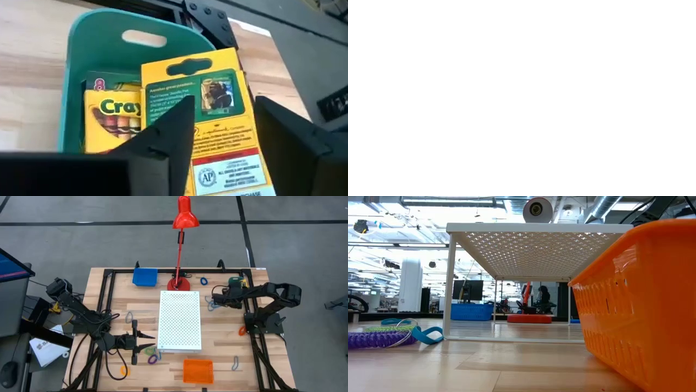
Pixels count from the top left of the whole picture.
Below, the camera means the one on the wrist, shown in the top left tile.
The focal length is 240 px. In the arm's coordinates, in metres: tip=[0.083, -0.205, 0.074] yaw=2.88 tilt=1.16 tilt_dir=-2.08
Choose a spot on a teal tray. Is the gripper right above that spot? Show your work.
Teal tray: at (100, 34)
Going straight down, the gripper lands at: (149, 168)
Error right in the picture ≈ -0.062 m
Error up in the picture ≈ 0.059 m
Picture right, in the arm's axes = (cos(yaw), sin(yaw)) = (cos(2.88), sin(2.88)) = (-0.966, 0.259)
Picture up, in the arm's axes = (-sin(yaw), cos(yaw)) = (-0.259, -0.966)
Move = error right · picture right + error up · picture up = -0.062 · (-0.966, 0.259) + 0.059 · (-0.259, -0.966) = (0.045, -0.073) m
Goal = tip + move = (0.083, -0.205) + (0.045, -0.073) = (0.128, -0.278) m
Length of the move = √(0.045² + (-0.073)²) = 0.086 m
Lined up (within 0.02 m)? 0.086 ≥ 0.02, so no
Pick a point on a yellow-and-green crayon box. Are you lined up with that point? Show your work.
Yellow-and-green crayon box: at (110, 123)
Going straight down, the gripper lands at: (149, 168)
Error right in the picture ≈ -0.038 m
Error up in the picture ≈ 0.008 m
Picture right, in the arm's axes = (cos(yaw), sin(yaw)) = (cos(2.88), sin(2.88)) = (-0.966, 0.259)
Picture up, in the arm's axes = (-sin(yaw), cos(yaw)) = (-0.259, -0.966)
Move = error right · picture right + error up · picture up = -0.038 · (-0.966, 0.259) + 0.008 · (-0.259, -0.966) = (0.035, -0.018) m
Goal = tip + move = (0.083, -0.205) + (0.035, -0.018) = (0.118, -0.223) m
Length of the move = √(0.035² + (-0.018)²) = 0.039 m
Lined up (within 0.02 m)? 0.039 ≥ 0.02, so no
